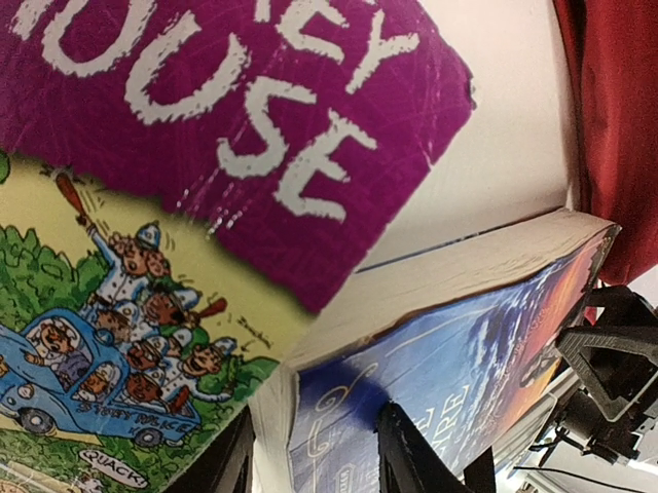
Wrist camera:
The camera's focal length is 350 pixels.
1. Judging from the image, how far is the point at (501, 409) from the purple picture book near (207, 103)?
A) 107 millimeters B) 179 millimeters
B
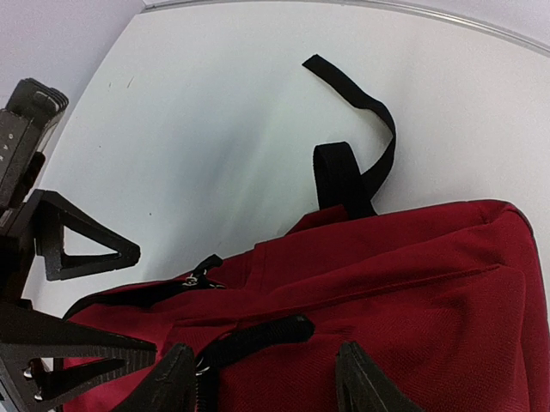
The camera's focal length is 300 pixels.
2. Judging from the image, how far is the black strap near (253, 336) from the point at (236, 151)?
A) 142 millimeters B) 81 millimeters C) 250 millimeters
C
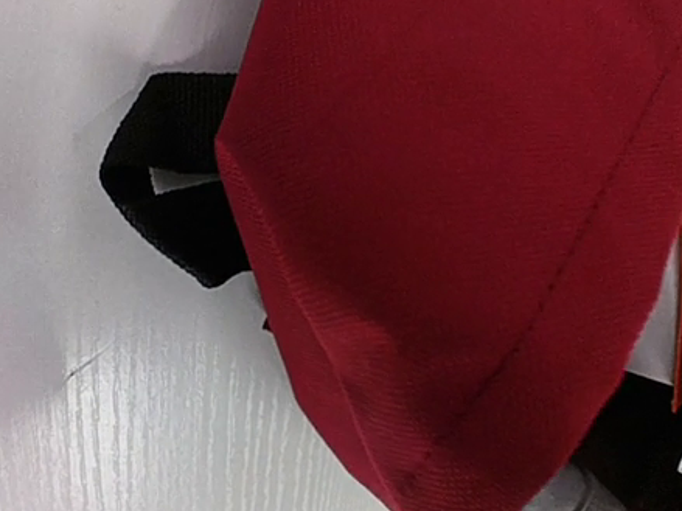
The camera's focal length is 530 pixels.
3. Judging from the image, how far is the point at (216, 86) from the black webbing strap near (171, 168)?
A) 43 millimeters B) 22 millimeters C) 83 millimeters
B
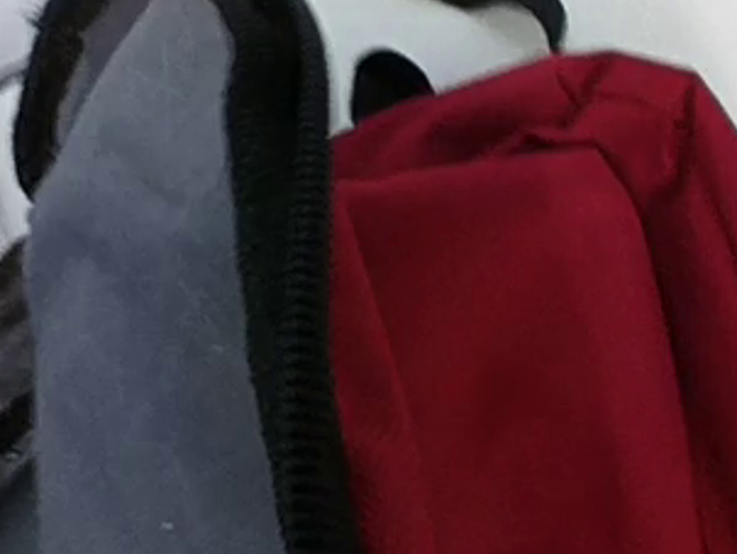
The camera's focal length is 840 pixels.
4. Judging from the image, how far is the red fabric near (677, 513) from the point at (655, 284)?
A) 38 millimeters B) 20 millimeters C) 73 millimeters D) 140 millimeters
C
